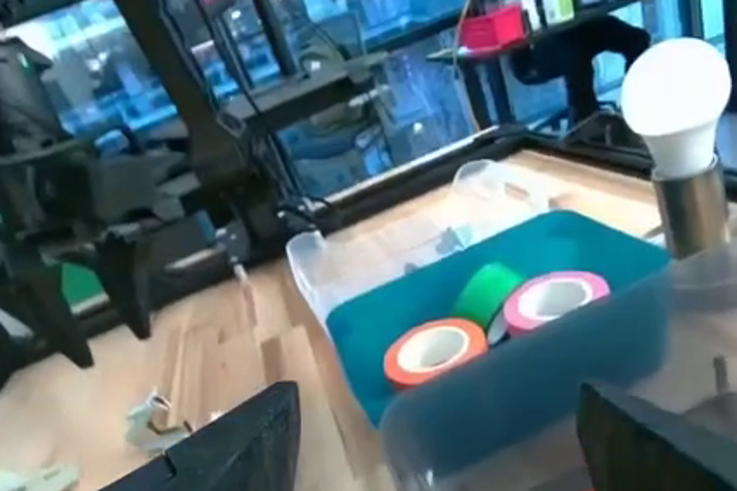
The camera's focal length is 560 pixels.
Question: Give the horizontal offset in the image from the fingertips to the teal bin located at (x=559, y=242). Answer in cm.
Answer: 11 cm right or so.

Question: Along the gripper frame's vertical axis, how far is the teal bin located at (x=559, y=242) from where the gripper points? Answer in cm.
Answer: The gripper should go 4 cm down.

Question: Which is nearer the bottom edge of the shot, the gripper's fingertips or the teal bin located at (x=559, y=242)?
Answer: The gripper's fingertips are closer to the bottom edge than the teal bin located at (x=559, y=242).

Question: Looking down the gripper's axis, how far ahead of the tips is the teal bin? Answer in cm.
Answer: 29 cm.

